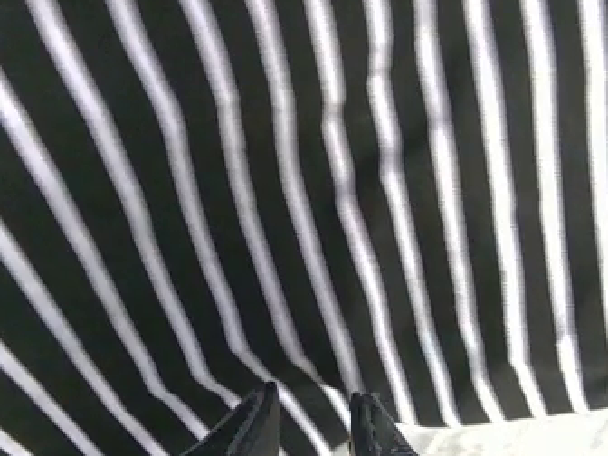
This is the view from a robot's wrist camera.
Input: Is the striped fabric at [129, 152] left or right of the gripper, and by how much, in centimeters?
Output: 2.9 cm to the left
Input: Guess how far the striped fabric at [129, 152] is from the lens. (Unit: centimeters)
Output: 11.7 cm
